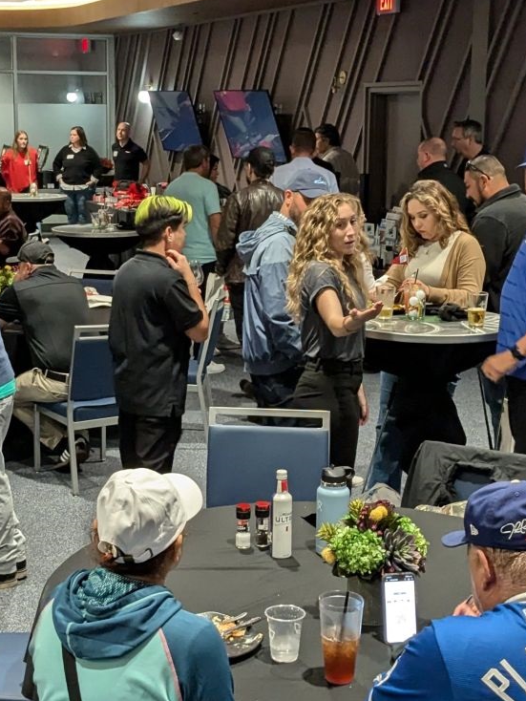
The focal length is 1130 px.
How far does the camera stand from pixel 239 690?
2479mm

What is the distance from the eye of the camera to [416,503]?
366 cm

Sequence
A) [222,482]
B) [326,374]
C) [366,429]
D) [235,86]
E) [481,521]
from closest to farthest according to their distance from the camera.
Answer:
1. [481,521]
2. [222,482]
3. [326,374]
4. [366,429]
5. [235,86]

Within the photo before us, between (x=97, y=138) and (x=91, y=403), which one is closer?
(x=91, y=403)

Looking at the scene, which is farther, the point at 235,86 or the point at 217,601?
the point at 235,86

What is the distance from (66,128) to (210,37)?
4217 millimetres

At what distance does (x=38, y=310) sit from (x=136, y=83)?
1345cm

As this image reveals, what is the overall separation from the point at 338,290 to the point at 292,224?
0.82 meters

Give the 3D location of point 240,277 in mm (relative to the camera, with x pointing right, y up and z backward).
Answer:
(-175, 549, -8423)

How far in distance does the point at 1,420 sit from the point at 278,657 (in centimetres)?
341

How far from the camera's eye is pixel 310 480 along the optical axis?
3.79 meters

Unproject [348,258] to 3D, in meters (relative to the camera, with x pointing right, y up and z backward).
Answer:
(0.37, 0.40, -4.92)

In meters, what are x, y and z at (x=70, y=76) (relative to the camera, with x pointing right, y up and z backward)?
(-3.33, 4.72, -19.24)

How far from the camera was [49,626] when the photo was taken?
2.15m

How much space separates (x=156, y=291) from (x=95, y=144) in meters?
15.6

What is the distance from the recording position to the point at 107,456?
6703 millimetres

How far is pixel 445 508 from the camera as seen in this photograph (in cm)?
341

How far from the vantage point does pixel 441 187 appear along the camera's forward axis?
6.11 m

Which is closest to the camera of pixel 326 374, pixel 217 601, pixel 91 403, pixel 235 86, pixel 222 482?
pixel 217 601

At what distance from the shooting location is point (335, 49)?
12.9 m

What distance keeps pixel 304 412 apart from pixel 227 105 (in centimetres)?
1070

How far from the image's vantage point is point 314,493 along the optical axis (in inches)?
150

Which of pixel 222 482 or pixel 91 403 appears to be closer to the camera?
pixel 222 482
